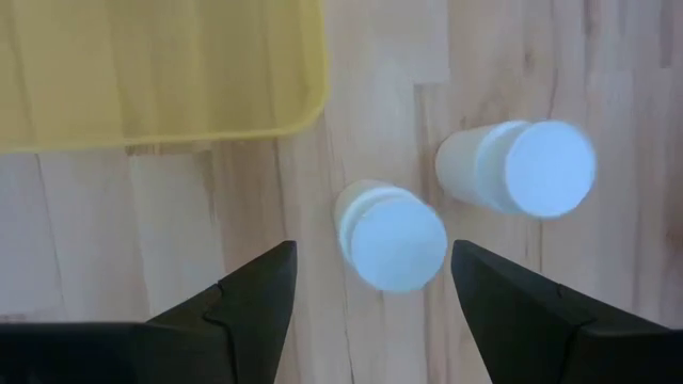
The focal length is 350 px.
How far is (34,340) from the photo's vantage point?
35 millimetres

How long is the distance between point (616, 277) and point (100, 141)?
303 mm

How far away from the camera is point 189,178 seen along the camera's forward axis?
7.27 inches

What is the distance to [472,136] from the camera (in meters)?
0.161

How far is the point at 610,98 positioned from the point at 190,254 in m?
0.252

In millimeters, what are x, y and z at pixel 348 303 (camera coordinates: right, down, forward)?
(3, 62, 199)

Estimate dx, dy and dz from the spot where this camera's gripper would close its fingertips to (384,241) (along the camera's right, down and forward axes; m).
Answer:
(0.004, -0.002, 0.015)

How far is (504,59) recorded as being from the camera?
0.190 metres

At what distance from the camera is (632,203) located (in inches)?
8.05

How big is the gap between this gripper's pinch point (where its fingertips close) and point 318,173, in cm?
8.9

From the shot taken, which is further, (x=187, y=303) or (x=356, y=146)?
(x=356, y=146)

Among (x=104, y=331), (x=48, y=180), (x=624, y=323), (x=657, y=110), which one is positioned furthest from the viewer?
(x=657, y=110)

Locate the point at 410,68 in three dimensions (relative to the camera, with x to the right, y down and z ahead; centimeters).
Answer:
(3.6, -6.8, 18.7)

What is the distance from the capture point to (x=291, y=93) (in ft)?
0.602

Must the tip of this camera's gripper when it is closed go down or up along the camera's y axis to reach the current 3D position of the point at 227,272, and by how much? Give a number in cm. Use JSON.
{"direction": "down", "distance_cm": 2.4}

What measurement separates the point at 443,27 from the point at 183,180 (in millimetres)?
162

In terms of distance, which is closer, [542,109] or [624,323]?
[624,323]

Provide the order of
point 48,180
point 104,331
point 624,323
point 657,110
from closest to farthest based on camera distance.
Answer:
point 104,331
point 624,323
point 48,180
point 657,110

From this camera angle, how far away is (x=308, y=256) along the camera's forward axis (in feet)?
0.637

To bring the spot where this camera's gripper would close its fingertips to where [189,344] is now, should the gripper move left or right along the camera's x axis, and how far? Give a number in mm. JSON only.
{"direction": "left", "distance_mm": 31}

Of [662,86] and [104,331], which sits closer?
[104,331]

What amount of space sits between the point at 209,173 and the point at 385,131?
0.097 metres

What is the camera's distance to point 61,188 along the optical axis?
18.0 centimetres

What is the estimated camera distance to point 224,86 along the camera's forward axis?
0.181 metres

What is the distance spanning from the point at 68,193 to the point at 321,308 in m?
0.148

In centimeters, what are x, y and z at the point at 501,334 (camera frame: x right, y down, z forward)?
(3.6, 3.2, 8.0)

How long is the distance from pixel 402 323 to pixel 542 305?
0.147 metres
